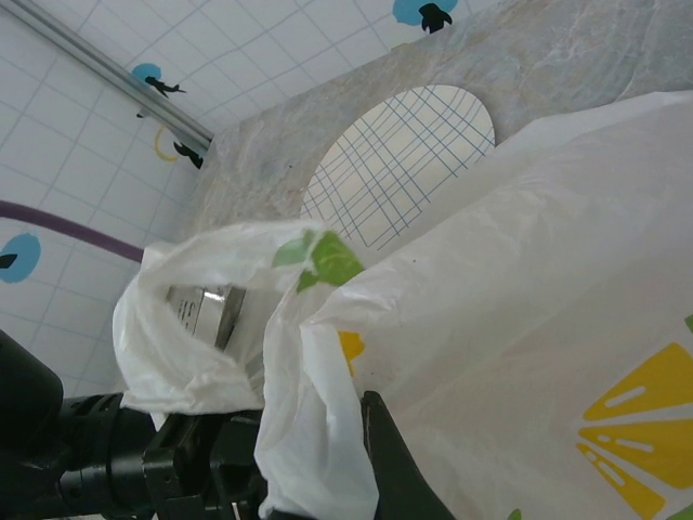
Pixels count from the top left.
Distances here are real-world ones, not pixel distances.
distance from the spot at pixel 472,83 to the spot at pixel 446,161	10.5 centimetres.
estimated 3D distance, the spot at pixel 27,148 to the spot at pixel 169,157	24.7 centimetres.
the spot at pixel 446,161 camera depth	43.5 centimetres.
